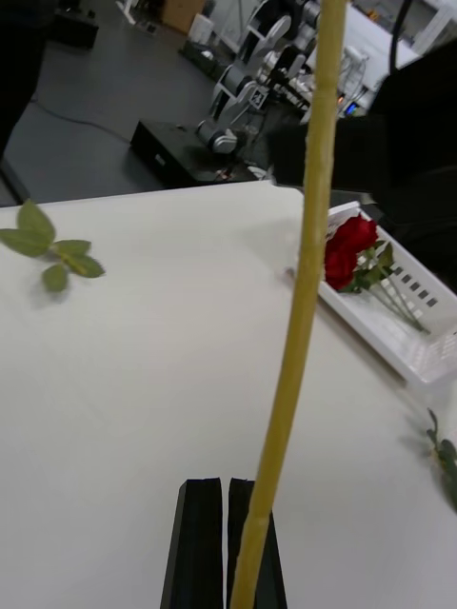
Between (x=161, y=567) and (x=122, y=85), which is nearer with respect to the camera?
(x=161, y=567)

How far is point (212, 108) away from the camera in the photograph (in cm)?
224.3

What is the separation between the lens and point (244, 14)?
4.967m

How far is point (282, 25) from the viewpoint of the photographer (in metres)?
1.864

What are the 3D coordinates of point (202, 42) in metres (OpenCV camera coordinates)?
(-0.319, -3.477, 4.883)

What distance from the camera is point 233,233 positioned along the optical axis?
2.326 ft

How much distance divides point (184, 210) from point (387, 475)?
0.523 metres

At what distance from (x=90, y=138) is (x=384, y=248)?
1.961 metres

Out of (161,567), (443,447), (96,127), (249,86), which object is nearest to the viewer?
(161,567)

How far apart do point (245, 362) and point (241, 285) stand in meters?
0.155

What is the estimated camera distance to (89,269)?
45.1cm

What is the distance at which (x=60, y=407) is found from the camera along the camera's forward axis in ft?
1.099

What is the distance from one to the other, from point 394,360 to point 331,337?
0.115 metres

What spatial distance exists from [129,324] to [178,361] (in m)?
0.073

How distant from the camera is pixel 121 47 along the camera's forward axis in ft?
11.587

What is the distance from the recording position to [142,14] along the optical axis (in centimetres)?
453.4

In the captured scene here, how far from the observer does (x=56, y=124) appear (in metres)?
2.080

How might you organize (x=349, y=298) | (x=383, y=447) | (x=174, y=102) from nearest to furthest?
(x=383, y=447), (x=349, y=298), (x=174, y=102)

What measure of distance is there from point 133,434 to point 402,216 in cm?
29.9

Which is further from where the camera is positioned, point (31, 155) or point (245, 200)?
point (31, 155)

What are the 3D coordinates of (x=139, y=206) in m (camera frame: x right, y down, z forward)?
(-0.142, -0.160, 0.607)

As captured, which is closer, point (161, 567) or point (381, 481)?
point (161, 567)

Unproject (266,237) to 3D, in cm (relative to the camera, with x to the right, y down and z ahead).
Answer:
(8.1, -13.9, 76.9)
